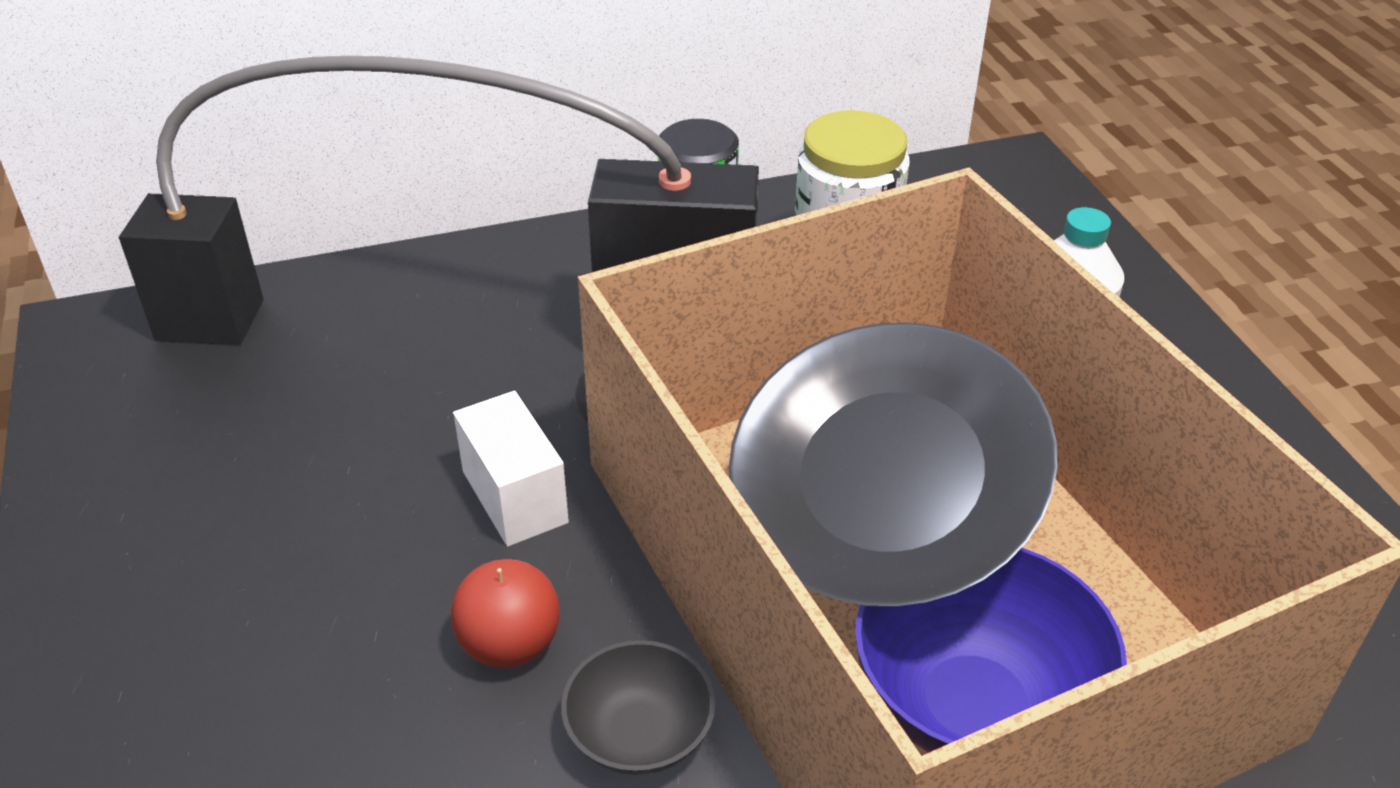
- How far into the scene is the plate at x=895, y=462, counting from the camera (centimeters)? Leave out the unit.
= 84.3
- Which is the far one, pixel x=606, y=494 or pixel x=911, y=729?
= pixel x=606, y=494
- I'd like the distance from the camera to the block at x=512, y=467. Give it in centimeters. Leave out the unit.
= 88.4
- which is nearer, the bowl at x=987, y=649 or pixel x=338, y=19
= bowl at x=987, y=649
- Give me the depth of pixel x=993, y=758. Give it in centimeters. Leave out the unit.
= 61.4
